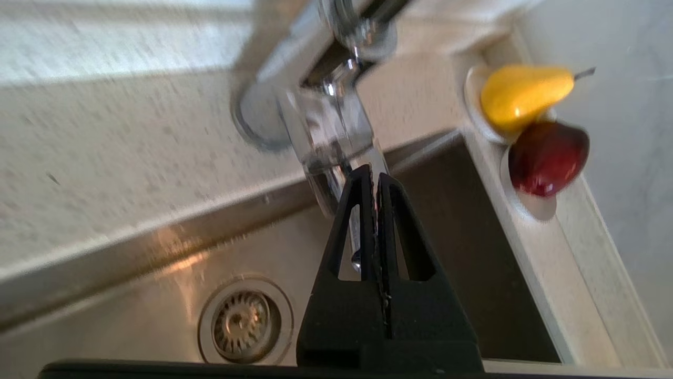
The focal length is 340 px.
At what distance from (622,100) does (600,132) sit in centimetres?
4.2

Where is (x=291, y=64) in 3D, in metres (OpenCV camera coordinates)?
(-0.029, -0.080, 0.210)

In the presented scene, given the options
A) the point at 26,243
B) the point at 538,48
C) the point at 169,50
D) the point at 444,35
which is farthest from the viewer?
the point at 538,48

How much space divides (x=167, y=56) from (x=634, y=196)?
1.729 feet

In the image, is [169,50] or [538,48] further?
[538,48]

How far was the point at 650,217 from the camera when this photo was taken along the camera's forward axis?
16.41 inches

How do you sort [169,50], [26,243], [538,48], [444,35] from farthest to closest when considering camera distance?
[538,48]
[444,35]
[169,50]
[26,243]

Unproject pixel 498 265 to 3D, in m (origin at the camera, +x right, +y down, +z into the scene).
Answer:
(0.210, 0.092, 0.446)

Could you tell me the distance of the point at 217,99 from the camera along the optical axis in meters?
0.21

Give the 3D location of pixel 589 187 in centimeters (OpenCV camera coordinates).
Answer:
(33.6, -1.0, 45.4)

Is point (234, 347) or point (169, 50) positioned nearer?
point (169, 50)

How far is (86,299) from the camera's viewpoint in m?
0.32

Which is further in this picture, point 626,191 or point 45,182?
point 626,191

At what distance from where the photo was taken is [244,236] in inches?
16.53

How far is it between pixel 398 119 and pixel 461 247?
0.24 metres

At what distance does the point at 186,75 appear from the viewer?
0.676 feet

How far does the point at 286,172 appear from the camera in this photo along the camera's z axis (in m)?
0.23

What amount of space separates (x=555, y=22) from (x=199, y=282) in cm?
54.4

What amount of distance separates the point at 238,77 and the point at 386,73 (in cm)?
15.4

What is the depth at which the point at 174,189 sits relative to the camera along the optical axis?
0.19 meters

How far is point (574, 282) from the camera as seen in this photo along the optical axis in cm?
44.2

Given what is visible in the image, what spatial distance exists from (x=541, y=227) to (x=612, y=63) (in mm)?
213

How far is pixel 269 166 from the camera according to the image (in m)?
0.22
